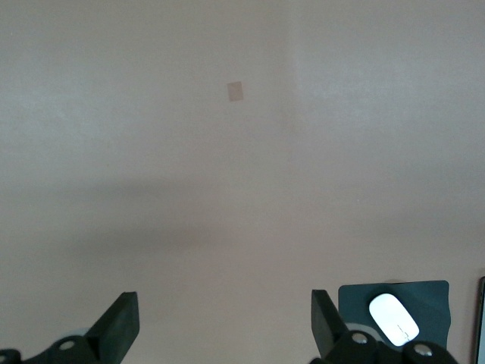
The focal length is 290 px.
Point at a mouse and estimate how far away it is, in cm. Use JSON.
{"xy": [391, 316], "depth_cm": 53.2}
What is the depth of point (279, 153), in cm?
50.2
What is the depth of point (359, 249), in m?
0.53
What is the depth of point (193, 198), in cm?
51.4
